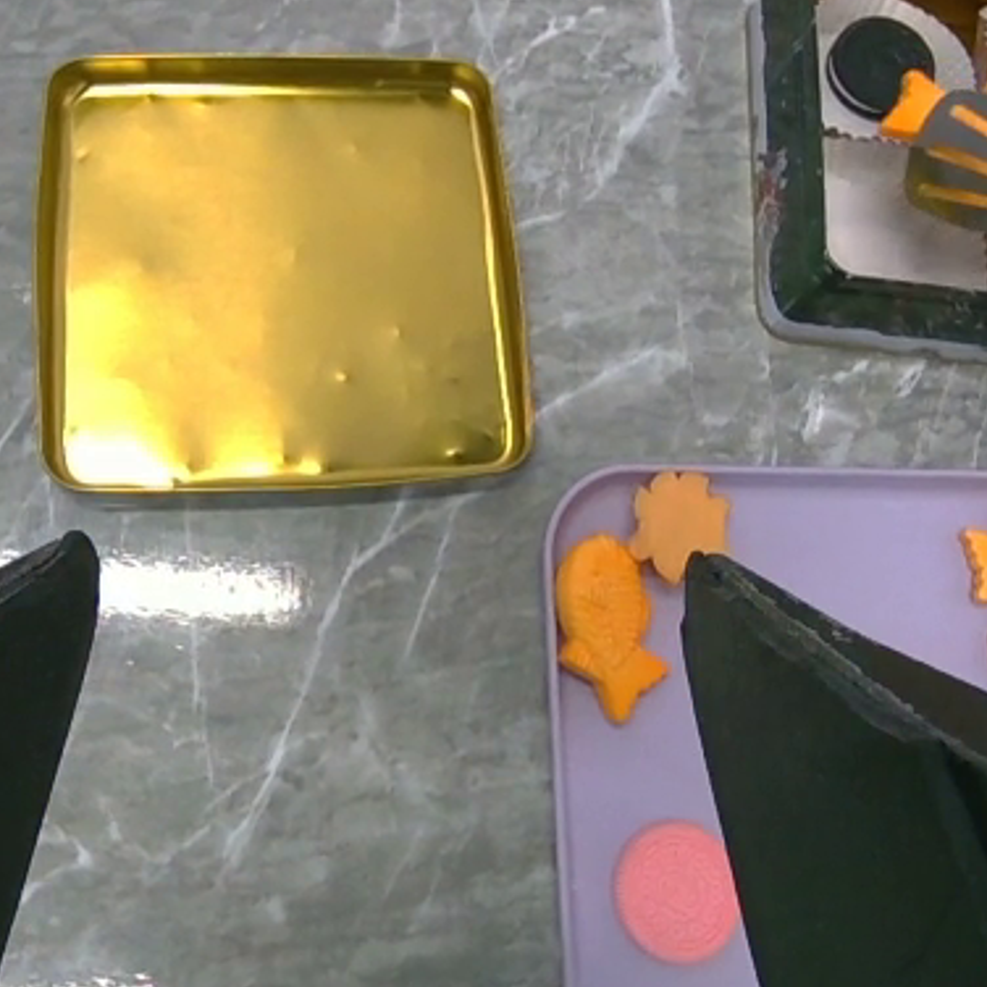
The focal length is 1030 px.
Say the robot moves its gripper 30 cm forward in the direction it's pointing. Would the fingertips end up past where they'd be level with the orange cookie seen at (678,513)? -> Yes.
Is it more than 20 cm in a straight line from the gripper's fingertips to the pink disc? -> Yes.
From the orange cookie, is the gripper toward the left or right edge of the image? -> left
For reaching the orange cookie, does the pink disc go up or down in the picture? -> up
